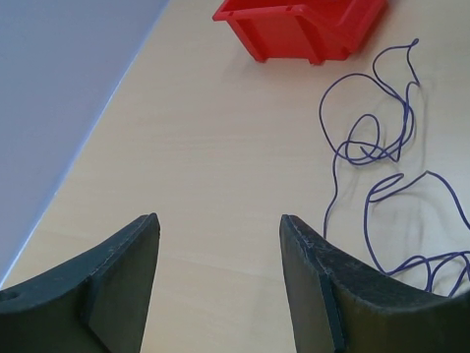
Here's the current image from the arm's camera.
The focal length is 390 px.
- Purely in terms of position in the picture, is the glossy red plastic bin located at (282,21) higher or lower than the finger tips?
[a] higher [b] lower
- a
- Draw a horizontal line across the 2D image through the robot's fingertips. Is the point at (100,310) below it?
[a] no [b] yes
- b
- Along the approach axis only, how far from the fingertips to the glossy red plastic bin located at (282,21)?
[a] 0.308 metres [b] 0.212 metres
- a
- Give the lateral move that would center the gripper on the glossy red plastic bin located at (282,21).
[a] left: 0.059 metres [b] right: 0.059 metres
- b
